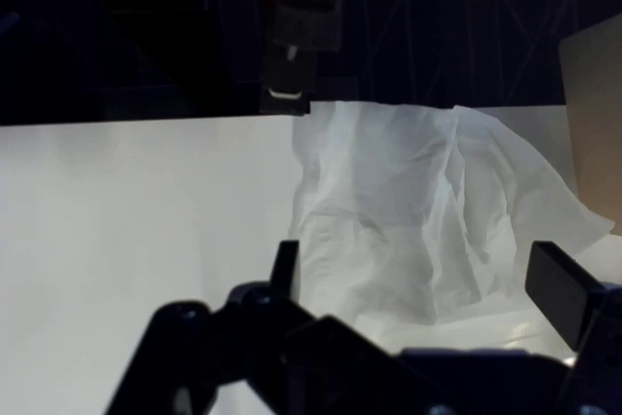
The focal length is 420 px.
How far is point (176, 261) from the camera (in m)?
0.27
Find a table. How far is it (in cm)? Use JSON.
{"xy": [106, 230], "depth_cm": 26.4}
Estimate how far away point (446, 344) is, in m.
0.31
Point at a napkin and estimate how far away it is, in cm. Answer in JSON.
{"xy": [393, 198], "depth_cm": 28.9}
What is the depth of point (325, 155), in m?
0.28
